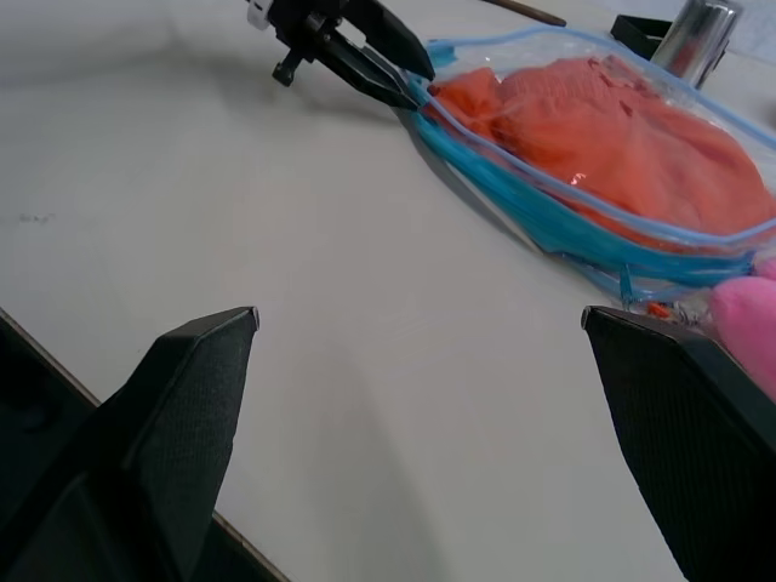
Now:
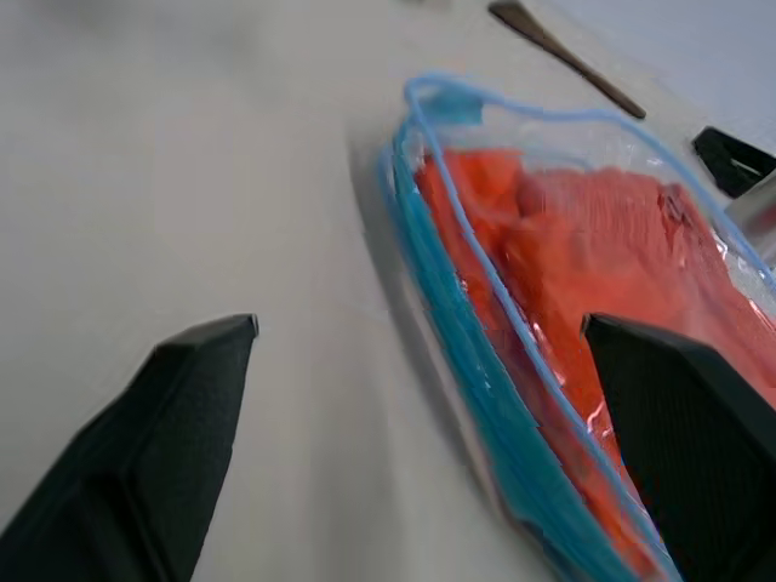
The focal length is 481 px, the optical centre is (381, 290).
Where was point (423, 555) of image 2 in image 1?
[501, 303]
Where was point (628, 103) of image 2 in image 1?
[551, 18]
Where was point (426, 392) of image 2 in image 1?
[468, 228]
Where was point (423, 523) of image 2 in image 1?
[494, 289]
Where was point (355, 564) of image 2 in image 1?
[463, 311]
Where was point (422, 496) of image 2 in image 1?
[488, 277]
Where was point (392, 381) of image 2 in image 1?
[444, 227]
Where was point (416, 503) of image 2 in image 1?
[486, 281]
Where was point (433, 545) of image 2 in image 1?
[504, 297]
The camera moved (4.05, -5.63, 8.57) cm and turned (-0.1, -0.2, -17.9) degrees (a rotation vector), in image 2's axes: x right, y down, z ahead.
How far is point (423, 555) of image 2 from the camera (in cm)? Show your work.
Same point in image 1: (501, 303)
Lens distortion: small
Corrected for the turn = (501, 303) rotated by (0.1, 0.2, 17.9) degrees = (493, 339)
Shift in y = 339 - 555 = -216 px
Pixels from centre = 339 - 290 = 49 px
Depth = (focal length * move down - pixels from centre * move ahead) / shift = (481 * (-5.63) - 49 * 8.57) / (-216) = (-2708.03 - 419.93) / (-216) = -3127.96 / (-216) = 14.5 cm
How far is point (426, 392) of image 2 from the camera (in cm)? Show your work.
Same point in image 1: (468, 228)
Lens distortion: small
Corrected for the turn = (468, 228) rotated by (0.1, 0.2, 17.9) degrees = (485, 257)
Shift in y = 257 - 392 = -135 px
Pixels from centre = 257 - 290 = -33 px
Depth = (focal length * move down - pixels from centre * move ahead) / shift = (481 * (-5.63) - (-33) * 8.57) / (-135) = (-2708.03 - (-282.81)) / (-135) = -2425.22 / (-135) = 18.0 cm
